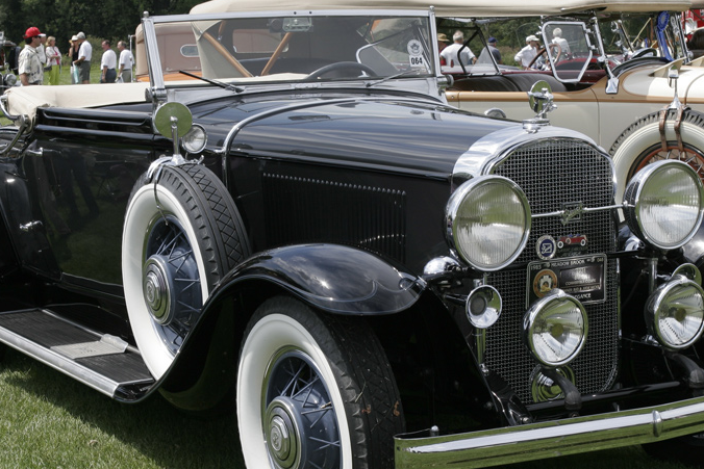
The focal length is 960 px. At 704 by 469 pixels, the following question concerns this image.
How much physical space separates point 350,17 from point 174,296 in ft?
5.65

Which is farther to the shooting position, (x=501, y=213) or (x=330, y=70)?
(x=330, y=70)

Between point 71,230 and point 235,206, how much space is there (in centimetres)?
138

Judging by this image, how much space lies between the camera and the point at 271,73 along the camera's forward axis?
448 cm

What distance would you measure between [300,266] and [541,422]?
815 mm

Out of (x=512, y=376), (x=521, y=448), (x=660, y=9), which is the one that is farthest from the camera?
(x=660, y=9)

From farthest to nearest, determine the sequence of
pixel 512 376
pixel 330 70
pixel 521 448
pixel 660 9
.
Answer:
pixel 660 9 → pixel 330 70 → pixel 512 376 → pixel 521 448

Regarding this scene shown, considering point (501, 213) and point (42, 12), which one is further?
point (42, 12)

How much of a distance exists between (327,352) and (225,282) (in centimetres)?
46

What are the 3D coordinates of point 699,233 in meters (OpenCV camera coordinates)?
(1.21, 0.00, 3.34)

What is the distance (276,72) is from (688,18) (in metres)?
20.4

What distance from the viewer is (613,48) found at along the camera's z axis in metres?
9.90

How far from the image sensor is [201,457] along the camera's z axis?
383cm

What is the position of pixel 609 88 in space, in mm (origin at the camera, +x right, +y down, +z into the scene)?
(2116, -1196, 7897)

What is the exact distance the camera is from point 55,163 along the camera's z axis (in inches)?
184

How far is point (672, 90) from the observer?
7.59 metres

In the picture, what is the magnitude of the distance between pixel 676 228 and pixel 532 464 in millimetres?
1116

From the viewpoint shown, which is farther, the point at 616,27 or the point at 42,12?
the point at 42,12

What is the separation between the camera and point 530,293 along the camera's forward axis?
3032mm

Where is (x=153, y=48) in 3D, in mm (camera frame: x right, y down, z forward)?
(-901, -846, 4400)

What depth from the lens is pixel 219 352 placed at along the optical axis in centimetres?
329

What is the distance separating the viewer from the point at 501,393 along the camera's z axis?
9.48 feet

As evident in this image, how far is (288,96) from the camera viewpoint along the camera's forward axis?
14.2 feet
